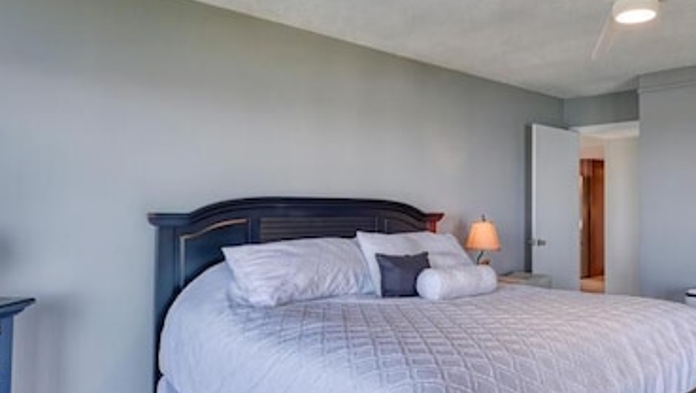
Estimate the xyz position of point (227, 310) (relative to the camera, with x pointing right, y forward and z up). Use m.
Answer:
(-0.52, 2.50, -0.51)

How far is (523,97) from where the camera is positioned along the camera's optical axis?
513cm

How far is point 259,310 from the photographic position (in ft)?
8.24

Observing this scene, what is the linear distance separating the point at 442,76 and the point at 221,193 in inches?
84.4

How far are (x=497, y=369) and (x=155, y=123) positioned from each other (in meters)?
2.30

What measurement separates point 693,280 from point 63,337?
4.27 metres

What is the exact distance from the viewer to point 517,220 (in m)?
5.01

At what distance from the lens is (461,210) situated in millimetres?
4572

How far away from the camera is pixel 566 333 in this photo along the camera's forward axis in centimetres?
192

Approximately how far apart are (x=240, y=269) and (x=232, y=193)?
0.72 metres

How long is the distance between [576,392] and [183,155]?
240cm

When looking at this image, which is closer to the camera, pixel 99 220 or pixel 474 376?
pixel 474 376

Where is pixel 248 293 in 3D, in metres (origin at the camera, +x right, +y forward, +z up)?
(-0.46, 2.69, -0.47)

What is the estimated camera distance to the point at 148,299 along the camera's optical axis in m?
3.07

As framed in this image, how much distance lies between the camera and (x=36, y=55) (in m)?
2.79

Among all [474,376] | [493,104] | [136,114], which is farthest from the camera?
[493,104]

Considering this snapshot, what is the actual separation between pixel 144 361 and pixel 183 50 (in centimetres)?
171

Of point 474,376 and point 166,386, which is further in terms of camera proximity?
point 166,386

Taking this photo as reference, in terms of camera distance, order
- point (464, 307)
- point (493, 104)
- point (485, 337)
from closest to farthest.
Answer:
point (485, 337) < point (464, 307) < point (493, 104)

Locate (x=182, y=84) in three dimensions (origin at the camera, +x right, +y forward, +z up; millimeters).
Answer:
(-909, 3192, 628)

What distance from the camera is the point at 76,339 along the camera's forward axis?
113 inches

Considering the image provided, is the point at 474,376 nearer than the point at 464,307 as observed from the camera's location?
Yes

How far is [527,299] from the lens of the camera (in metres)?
2.67
